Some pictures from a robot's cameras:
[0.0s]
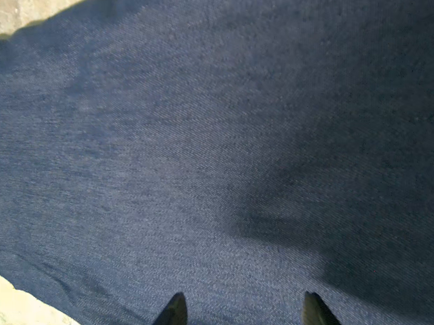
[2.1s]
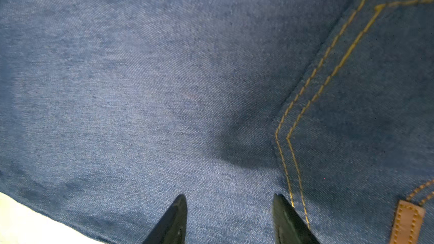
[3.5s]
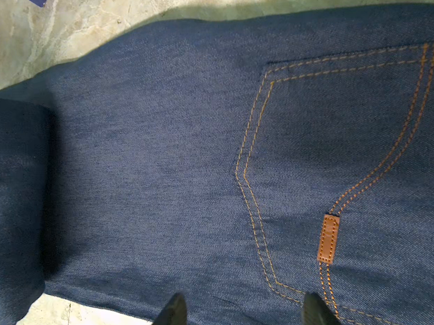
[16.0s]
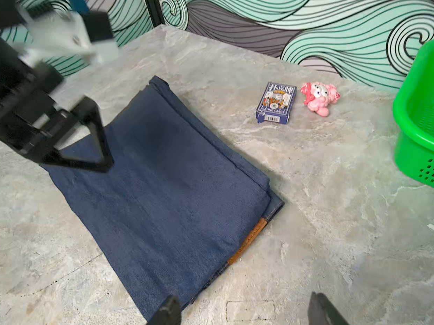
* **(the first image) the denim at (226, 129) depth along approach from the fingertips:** 3.8 cm.
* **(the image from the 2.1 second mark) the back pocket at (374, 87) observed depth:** 7.2 cm.
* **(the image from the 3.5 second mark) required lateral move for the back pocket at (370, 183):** Right.
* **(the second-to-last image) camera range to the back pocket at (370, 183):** 14.3 cm.
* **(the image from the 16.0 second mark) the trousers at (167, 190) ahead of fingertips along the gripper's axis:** 24.5 cm.
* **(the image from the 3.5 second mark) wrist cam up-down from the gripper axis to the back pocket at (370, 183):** Up by 1.8 cm.
